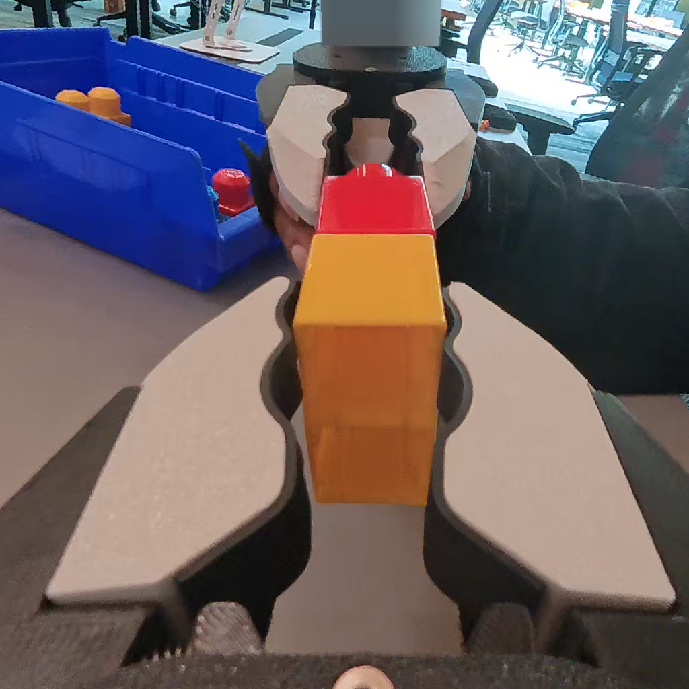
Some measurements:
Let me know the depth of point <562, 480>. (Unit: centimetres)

7.5 cm.

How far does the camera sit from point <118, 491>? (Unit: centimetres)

7.5 cm.

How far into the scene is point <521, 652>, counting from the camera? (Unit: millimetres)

56 mm.

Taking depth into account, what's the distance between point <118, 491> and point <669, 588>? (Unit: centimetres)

7.0 cm.

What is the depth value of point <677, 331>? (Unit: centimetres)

34.8 cm.

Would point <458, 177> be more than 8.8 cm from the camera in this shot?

Yes.

